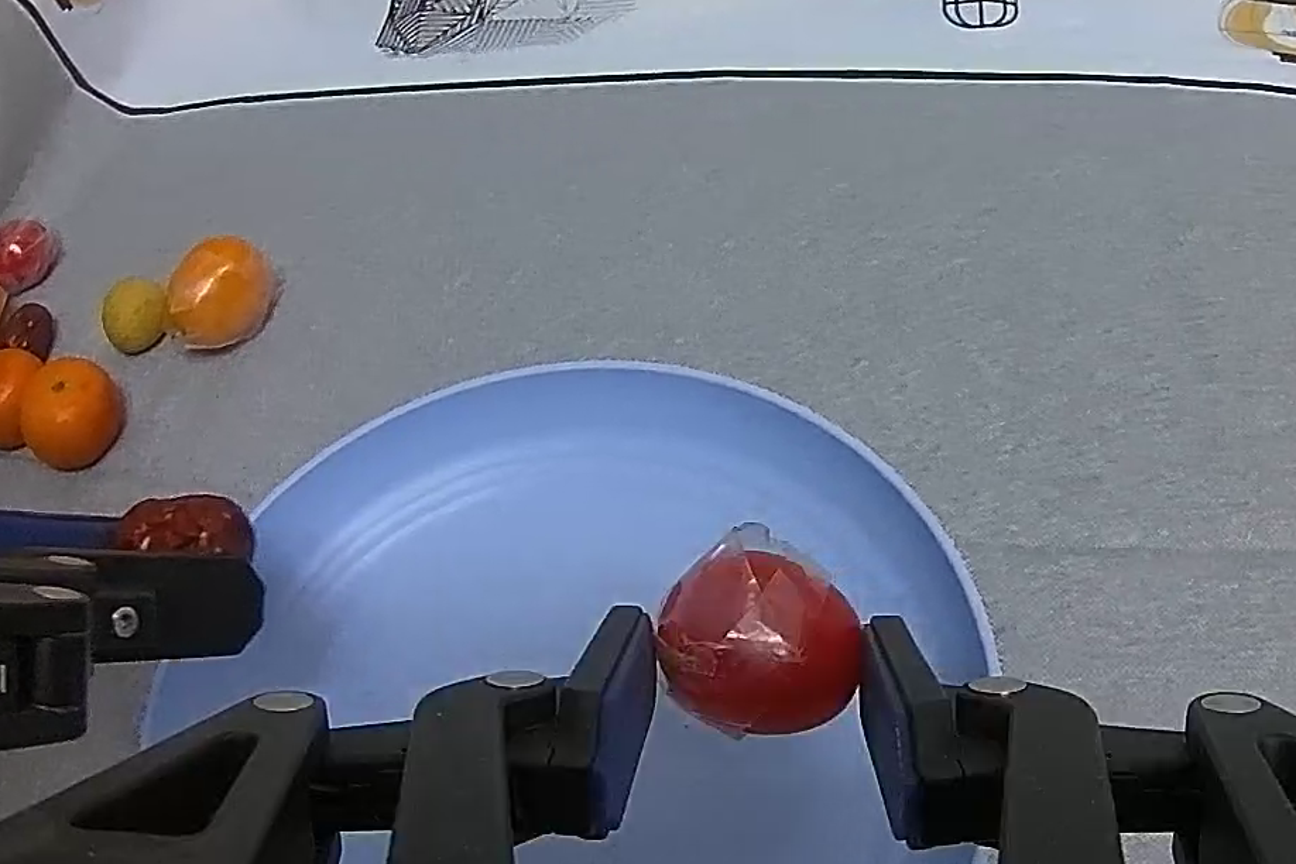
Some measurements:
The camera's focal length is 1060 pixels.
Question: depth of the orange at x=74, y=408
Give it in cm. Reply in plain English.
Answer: Along the camera's viewing axis, the orange at x=74, y=408 is 29.7 cm out.

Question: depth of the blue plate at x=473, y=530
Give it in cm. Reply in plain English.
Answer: Along the camera's viewing axis, the blue plate at x=473, y=530 is 27.5 cm out.

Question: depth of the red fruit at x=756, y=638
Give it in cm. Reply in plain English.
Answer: Along the camera's viewing axis, the red fruit at x=756, y=638 is 13.7 cm out.

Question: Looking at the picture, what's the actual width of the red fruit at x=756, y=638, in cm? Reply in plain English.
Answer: The breadth of the red fruit at x=756, y=638 is about 2.9 cm.

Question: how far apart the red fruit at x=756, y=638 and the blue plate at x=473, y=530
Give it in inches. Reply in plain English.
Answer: Taking depth into account, the red fruit at x=756, y=638 and the blue plate at x=473, y=530 are 6.2 in apart.

